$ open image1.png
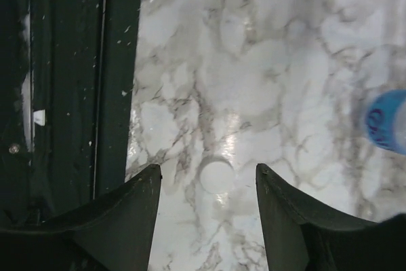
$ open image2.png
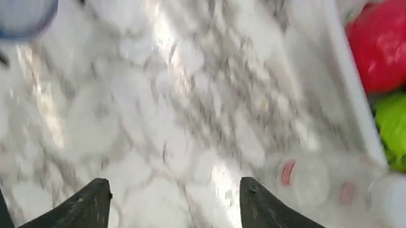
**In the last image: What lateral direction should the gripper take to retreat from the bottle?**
Left

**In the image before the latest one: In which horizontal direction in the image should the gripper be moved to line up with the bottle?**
Right

